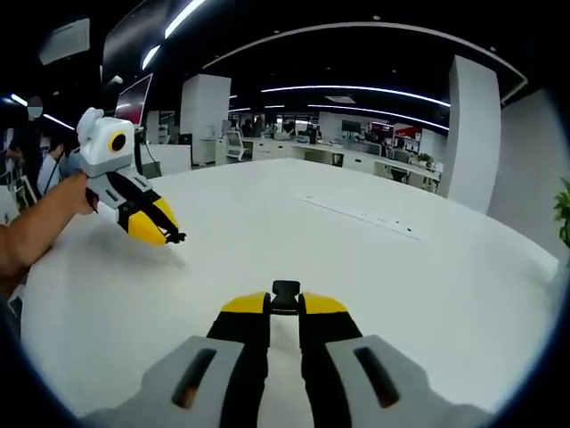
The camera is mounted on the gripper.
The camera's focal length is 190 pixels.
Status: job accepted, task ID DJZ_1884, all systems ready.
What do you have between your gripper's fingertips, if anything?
A small black object
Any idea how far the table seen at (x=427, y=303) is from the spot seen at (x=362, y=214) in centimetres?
23.7 centimetres
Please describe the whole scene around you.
I'm over a wide, mostly empty white tabletop, with my gripper's yellow and black fingers at the front and a similar gripper beside a person's arm on the left. Behind the table is an open office with desks, chairs, white pillars and a dark ceiling with bright strip lights. Some green leaves show at the right edge.
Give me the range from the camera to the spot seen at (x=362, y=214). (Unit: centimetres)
36.6 centimetres
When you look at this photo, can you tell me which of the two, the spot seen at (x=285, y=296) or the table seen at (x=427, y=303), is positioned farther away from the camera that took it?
the table
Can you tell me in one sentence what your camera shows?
My yellow-tipped gripper is over a large white table in an office, with a second, similar gripper and a person's arm on the left.
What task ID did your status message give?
DJZ_1884
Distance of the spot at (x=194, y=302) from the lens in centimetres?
15.1 centimetres
